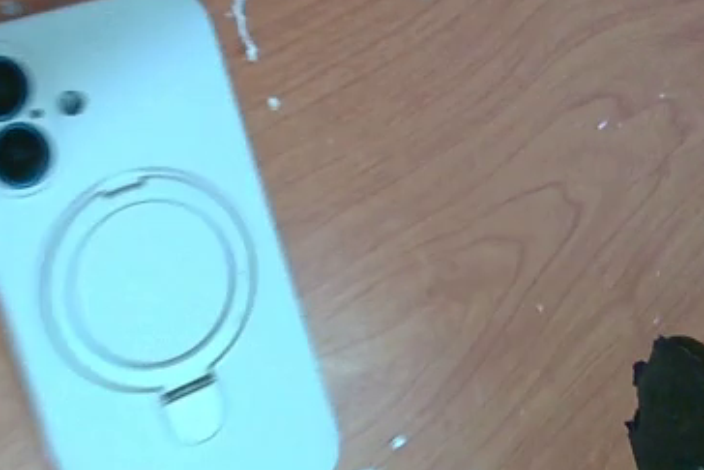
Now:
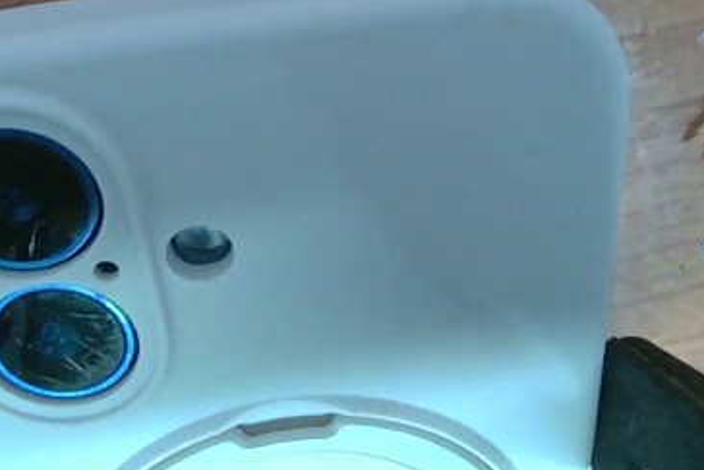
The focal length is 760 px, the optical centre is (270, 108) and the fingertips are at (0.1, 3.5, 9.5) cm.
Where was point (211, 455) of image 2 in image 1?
[93, 207]
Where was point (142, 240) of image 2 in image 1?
[49, 98]
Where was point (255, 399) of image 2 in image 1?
[107, 175]
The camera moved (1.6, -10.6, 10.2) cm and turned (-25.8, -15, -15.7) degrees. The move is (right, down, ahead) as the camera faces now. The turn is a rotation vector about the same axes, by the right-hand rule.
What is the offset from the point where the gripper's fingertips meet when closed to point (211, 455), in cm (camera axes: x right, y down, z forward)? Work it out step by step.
In image 1: (93, 207)
Lens distortion: small
Corrected for the turn = (93, 207) rotated by (25.8, 15, 15.7) degrees = (320, -166)
Disparity in y = -166 - 455 = -621 px
Pixels from centre = -166 - 108 = -274 px
Depth = (focal length · move down - pixels from centre · move ahead) / disparity = (760 · (-10.6) - (-274) · 10.2) / (-621) = (-8056 - (-2794.8)) / (-621) = -5261.2 / (-621) = 8.5 cm
Right of the camera = (x - centre x) · depth / focal length = (211 - 270) · 8.5 / 760 = -0.7 cm
Down from the camera = (y - centre y) · depth / focal length = (455 - 108) · 8.5 / 760 = 3.9 cm
Offset = (right, down, depth) - fingertips = (-0.7, 3.9, 8.5) - (0.1, 3.5, 9.5) = (-0.8, 0.4, -1.0) cm
Between the fingers? yes
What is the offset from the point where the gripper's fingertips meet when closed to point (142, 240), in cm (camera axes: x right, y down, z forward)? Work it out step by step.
In image 1: (49, 98)
Lens distortion: small
Corrected for the turn = (49, 98) rotated by (25.8, 15, 15.7) degrees = (302, -301)
Disparity in y = -301 - 240 = -541 px
Pixels from centre = -301 - 108 = -409 px
Depth = (focal length · move down - pixels from centre · move ahead) / disparity = (760 · (-10.6) - (-409) · 10.2) / (-541) = (-8056 - (-4171.8)) / (-541) = -3884.2 / (-541) = 7.2 cm
Right of the camera = (x - centre x) · depth / focal length = (142 - 270) · 7.2 / 760 = -1.2 cm
Down from the camera = (y - centre y) · depth / focal length = (240 - 108) · 7.2 / 760 = 1.3 cm
Offset = (right, down, depth) - fingertips = (-1.2, 1.3, 7.2) - (0.1, 3.5, 9.5) = (-1.3, -2.2, -2.3) cm
Between the fingers? no
